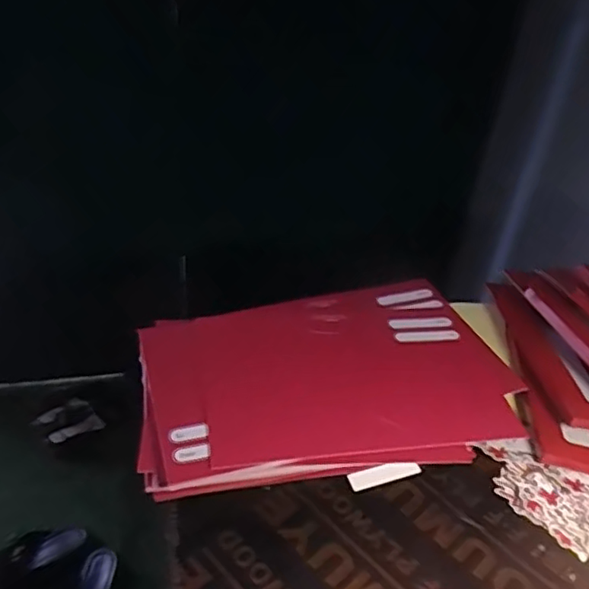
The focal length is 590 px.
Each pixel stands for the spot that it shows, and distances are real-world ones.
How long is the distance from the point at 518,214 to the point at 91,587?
1.21m

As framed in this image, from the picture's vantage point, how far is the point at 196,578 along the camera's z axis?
0.39m

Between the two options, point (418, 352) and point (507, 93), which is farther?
point (507, 93)

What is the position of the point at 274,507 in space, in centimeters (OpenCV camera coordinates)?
(-1.5, 15.6, 43.4)

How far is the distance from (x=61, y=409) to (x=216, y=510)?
112.3 cm

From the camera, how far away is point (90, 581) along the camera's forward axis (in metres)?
1.15

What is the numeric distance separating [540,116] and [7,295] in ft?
4.04

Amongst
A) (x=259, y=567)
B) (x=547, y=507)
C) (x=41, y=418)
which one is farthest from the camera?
(x=41, y=418)

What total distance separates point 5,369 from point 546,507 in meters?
1.35

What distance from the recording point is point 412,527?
1.441 feet

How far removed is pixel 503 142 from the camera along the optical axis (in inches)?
56.36

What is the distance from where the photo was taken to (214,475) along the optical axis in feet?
1.42

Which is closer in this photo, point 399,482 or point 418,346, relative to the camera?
point 399,482

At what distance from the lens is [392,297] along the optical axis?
620 mm

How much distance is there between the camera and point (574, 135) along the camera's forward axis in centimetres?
124.2

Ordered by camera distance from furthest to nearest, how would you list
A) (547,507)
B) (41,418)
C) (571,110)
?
(41,418), (571,110), (547,507)

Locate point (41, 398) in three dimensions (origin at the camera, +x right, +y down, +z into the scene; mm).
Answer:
(-606, 249, 1418)

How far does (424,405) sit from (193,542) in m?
0.24

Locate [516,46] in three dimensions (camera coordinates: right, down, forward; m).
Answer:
(0.494, -0.552, 1.320)

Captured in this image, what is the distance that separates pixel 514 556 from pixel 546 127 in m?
1.11

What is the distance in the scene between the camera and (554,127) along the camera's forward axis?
127.7cm

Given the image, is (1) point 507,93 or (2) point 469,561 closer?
(2) point 469,561

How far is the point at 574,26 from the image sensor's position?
1.18m
